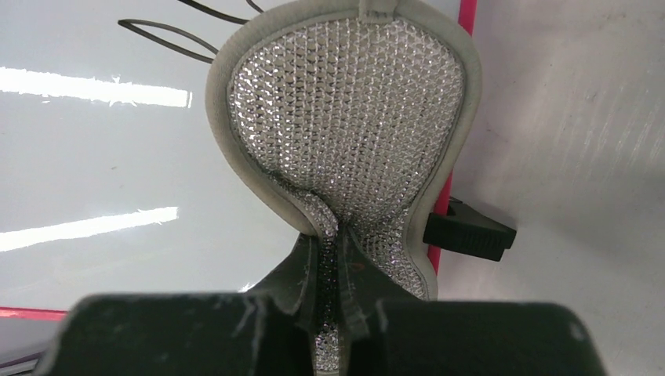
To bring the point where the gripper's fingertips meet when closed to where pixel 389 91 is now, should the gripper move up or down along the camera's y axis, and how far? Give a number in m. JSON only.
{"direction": "up", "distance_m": 0.054}

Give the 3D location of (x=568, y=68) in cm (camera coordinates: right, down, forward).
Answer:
(8.4, -4.4, 12.0)

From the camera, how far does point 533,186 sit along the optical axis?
13.4 cm

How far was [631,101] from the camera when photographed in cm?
10.6

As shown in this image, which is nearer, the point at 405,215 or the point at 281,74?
the point at 281,74

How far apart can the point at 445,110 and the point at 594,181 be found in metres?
0.056

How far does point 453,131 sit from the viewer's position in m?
0.133

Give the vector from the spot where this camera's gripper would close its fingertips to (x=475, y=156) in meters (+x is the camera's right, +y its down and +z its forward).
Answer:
(0.067, -0.034, 0.005)

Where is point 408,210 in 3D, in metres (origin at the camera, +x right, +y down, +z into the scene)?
(0.032, 0.008, 0.143)

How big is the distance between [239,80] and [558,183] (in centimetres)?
12.3

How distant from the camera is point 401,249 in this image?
0.146 meters

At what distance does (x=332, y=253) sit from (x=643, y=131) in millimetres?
104

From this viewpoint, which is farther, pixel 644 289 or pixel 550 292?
pixel 550 292

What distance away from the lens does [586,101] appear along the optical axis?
0.381ft

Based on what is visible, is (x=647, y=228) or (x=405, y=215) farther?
(x=405, y=215)

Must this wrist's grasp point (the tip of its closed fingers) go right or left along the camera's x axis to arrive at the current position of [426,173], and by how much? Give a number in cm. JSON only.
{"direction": "right", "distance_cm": 3.9}

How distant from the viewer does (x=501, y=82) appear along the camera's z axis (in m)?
0.142

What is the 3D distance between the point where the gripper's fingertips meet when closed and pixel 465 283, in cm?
7.3

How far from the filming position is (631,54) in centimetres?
10.5

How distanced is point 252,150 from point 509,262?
0.117 m

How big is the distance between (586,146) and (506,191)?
3.4 centimetres

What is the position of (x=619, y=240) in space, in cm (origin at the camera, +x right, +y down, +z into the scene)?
(9.5, 1.6, 11.1)

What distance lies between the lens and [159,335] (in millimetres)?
32

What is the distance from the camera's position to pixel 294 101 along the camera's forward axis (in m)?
0.122

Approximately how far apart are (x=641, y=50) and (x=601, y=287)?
0.078 metres
